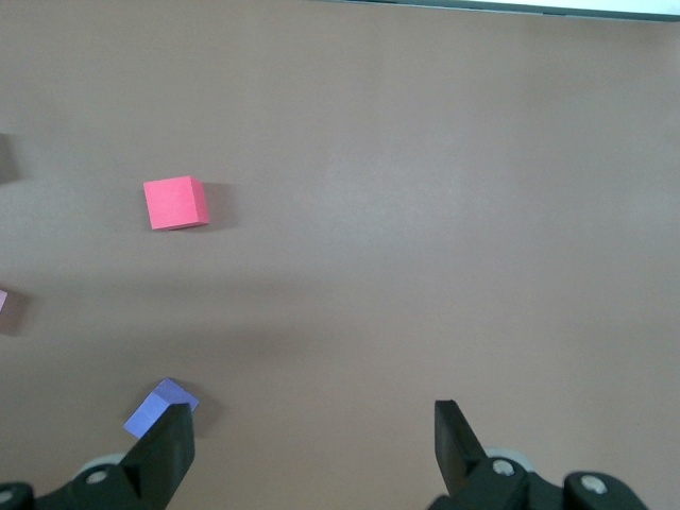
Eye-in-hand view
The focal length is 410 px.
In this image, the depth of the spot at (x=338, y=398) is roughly 602 millimeters.
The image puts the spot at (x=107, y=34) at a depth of 557 millimeters.
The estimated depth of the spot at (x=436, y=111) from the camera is 590 millimeters.
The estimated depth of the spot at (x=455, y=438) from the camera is 122 millimeters.
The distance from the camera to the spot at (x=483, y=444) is 619 millimeters.
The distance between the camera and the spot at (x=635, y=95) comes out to 606 millimeters.
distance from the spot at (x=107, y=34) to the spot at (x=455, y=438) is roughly 666 millimeters
